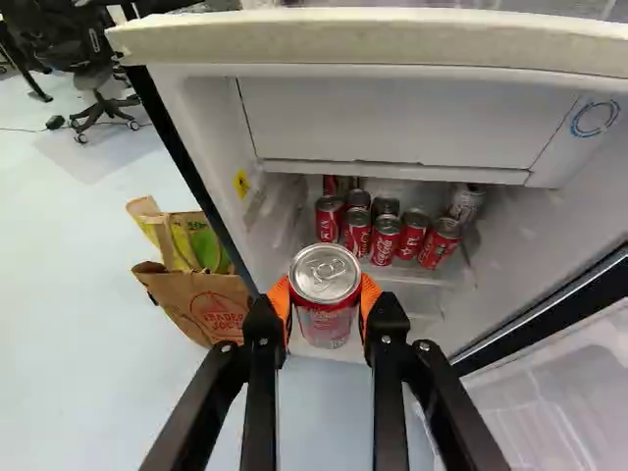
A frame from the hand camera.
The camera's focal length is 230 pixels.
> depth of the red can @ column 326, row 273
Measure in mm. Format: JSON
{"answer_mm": 179}
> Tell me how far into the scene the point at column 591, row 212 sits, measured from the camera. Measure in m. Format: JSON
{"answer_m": 0.240}
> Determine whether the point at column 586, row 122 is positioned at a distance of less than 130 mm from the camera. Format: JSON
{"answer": false}
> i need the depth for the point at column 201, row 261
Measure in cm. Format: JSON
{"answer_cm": 91.7}
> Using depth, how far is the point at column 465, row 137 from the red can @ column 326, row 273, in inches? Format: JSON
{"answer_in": 8.3}
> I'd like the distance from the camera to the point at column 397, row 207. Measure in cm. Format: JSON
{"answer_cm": 46.2}
